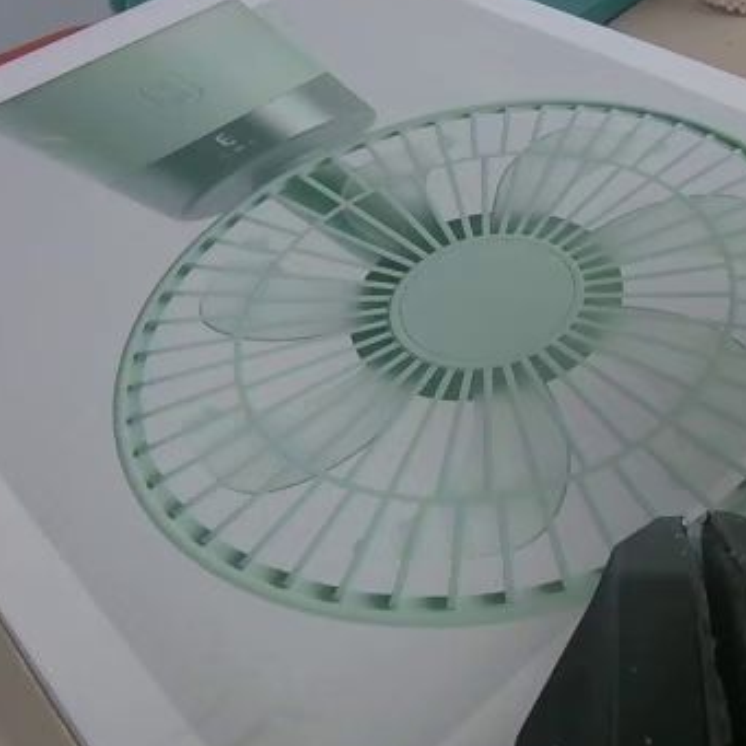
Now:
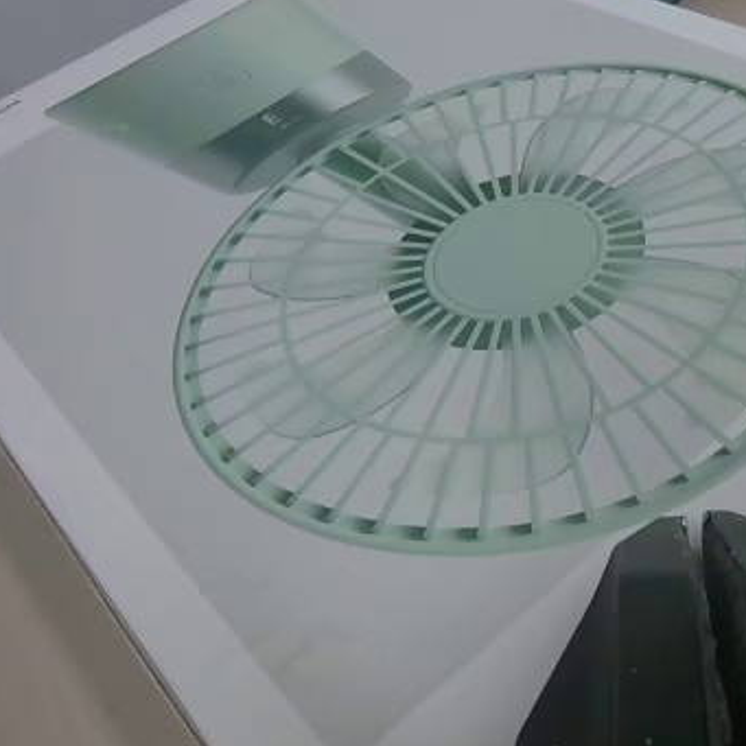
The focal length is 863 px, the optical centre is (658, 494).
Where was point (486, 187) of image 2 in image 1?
[456, 225]
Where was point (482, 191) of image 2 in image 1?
[451, 229]
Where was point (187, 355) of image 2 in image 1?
[129, 396]
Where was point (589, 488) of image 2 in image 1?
[566, 554]
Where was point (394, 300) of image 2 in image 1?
[358, 344]
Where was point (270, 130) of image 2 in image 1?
[223, 152]
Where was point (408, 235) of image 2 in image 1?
[372, 273]
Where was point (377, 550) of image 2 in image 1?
[338, 620]
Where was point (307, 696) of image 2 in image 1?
out of view
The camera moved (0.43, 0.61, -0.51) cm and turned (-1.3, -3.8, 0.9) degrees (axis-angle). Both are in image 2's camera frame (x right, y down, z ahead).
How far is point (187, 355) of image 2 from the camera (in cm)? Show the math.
Same point in image 1: (129, 396)
Lens distortion: too large to triangulate
Depth ≈ 13.2 cm
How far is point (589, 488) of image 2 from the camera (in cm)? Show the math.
Same point in image 1: (566, 554)
Lens distortion: small
Corrected for the turn = (566, 554) rotated by (1.3, 3.8, -0.9) degrees = (624, 535)
Shift in y = 535 − 488 = 47 px
Pixels from centre = 535 − 494 = 41 px
Depth = (focal length × move down − pixels from centre × move ahead) / shift = (863 × 0.61 − 41 × (-0.51)) / 47 = (526.43 − (-20.91)) / 47 = 547.34 / 47 = 11.6 cm
